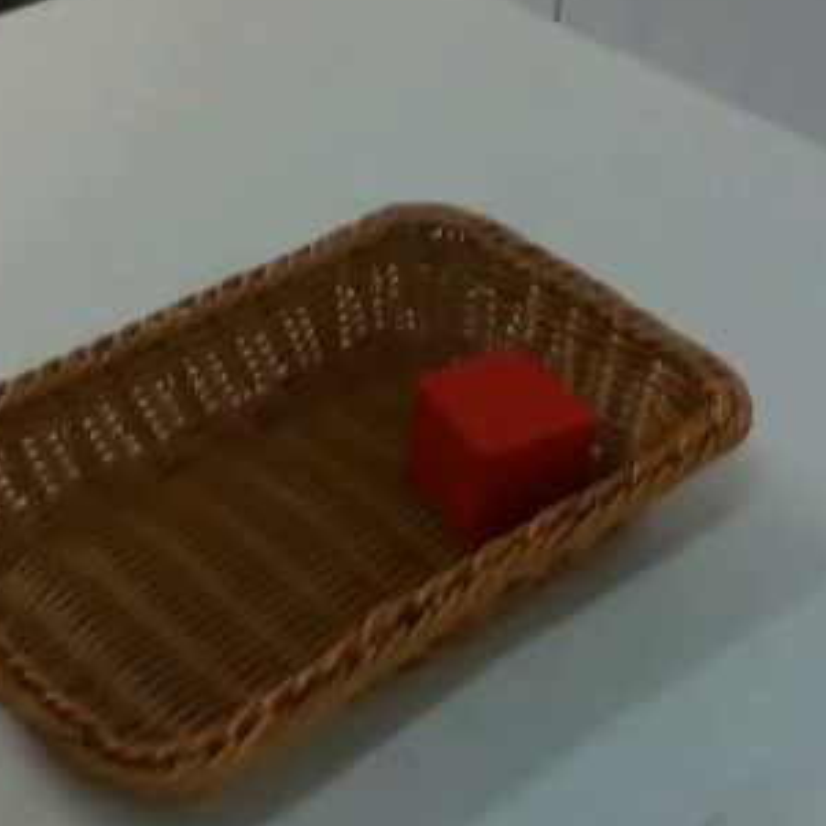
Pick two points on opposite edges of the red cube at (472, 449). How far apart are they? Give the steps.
Physical size ≈ 7.0 cm
Edge pixels: (412, 486), (570, 391)
Size in pixels = √((570 − 412)² + (486 − 391)²) = 184 px
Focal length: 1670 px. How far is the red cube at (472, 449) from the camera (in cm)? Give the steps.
Distance from the camera = focal length × physical size / size in pixels = 1670 × 7.0 / 184 = 63.5 cm
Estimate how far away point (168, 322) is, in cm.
63.4
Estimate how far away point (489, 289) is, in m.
0.69
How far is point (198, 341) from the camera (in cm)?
64.4
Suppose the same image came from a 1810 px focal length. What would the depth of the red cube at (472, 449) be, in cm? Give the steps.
Distance from the camera = focal length × physical size / size in pixels = 1810 × 7.0 / 184 = 68.9 cm
